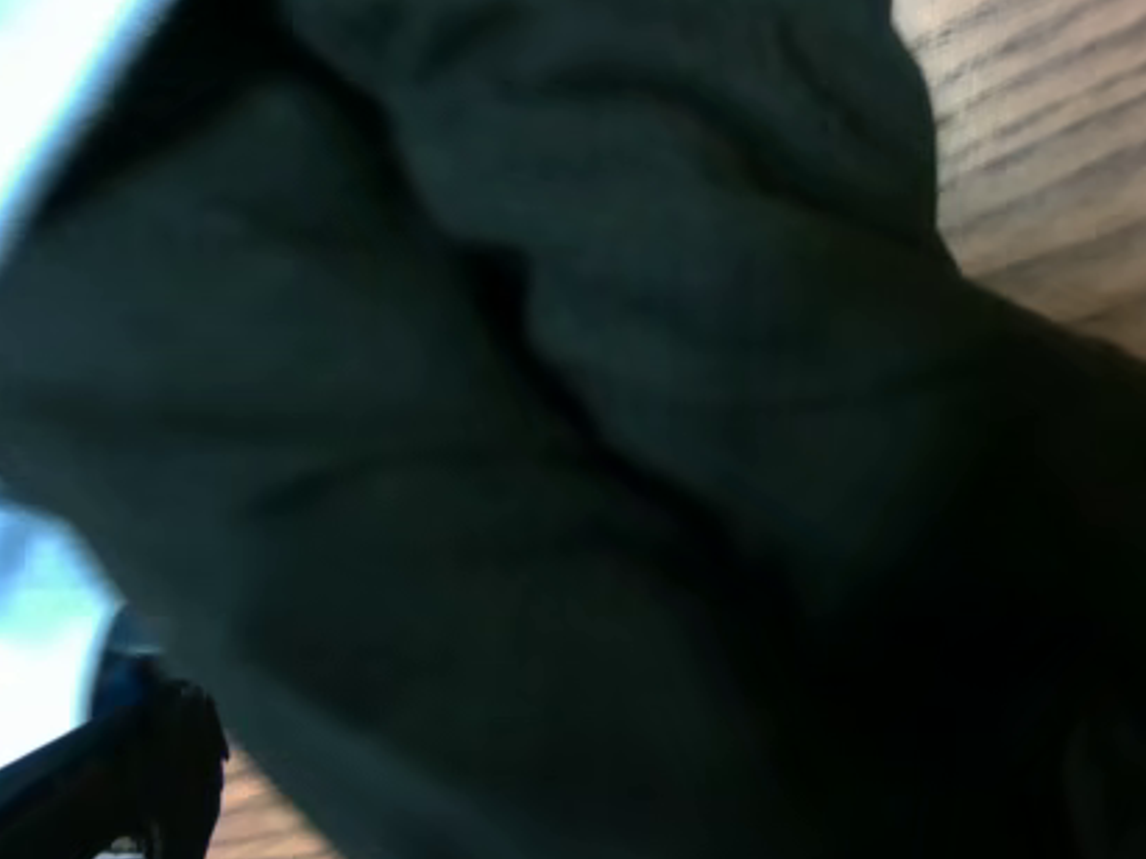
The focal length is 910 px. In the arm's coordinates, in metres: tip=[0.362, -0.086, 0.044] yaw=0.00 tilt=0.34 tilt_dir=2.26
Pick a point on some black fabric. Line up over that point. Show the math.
Black fabric: pixel (659, 545)
Where the gripper would land: (684, 634)
Gap right in the image ≈ -0.005 m
Gap up in the image ≈ 0.010 m
Image right, in the arm's axes = (cos(yaw), sin(yaw)) = (cos(0.00), sin(0.00)) = (1.000, 0.000)
Image up, in the arm's axes = (-sin(yaw), cos(yaw)) = (0.000, 1.000)
Move = gap right × image right + gap up × image up = -0.005 × (1.000, 0.000) + 0.010 × (0.000, 1.000) = (-0.005, 0.010) m
New position = tip + move = (0.362, -0.086) + (-0.005, 0.010) = (0.357, -0.076) m
Length of the move = √((-0.005)² + 0.010²) = 0.011 m
Lined up to begin with (within 0.02 m)? 0.011 < 0.02, so yes
